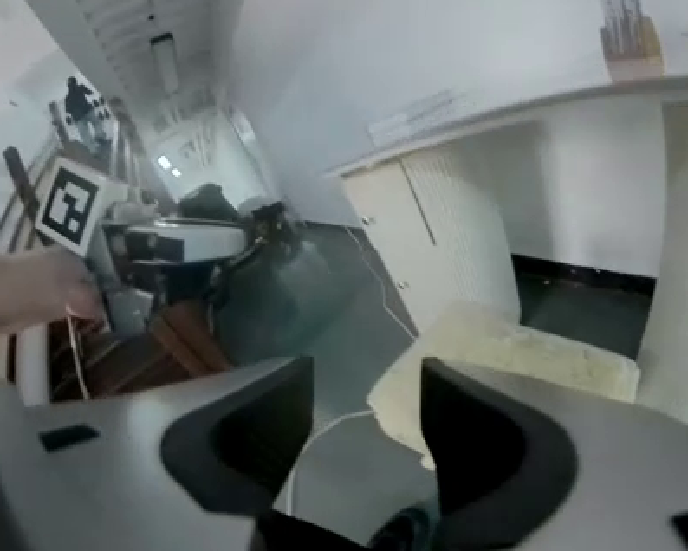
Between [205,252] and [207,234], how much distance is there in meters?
0.015

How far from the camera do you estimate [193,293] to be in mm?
243

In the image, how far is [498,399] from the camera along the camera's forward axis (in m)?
0.069

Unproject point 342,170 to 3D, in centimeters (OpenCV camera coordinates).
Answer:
(-0.5, -22.8, 53.9)

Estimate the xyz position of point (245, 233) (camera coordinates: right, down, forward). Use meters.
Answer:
(-0.086, -0.035, 0.218)

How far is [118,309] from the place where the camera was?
0.635 ft

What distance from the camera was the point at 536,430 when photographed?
0.176 feet

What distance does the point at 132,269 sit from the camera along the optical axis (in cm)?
18.7

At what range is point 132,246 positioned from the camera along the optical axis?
0.588 feet

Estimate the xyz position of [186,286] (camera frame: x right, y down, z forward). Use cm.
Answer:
(-14.8, 1.4, 23.0)

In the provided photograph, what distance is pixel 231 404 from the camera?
0.075 m

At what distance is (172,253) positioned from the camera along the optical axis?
19.3cm

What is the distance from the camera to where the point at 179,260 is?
0.647 ft
